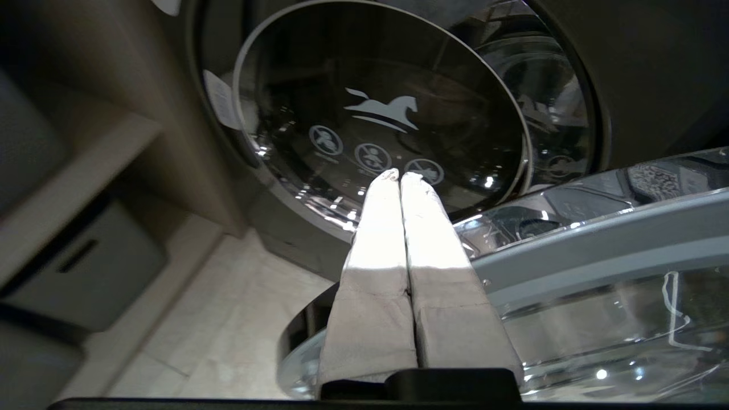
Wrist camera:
distant one of the spot at pixel (122, 385), the spot at pixel (24, 373): The spot at pixel (122, 385).
closer to camera (the spot at pixel (87, 226) vs the spot at pixel (291, 297)): The spot at pixel (87, 226).
true distance the spot at pixel (122, 385) to the spot at pixel (263, 255): 0.47 m.
the spot at pixel (220, 384) depth: 0.91 m.
the spot at pixel (238, 281) camera depth: 1.07 m.
Euclidean distance the spot at pixel (87, 226) to the spot at pixel (291, 297): 0.51 m.
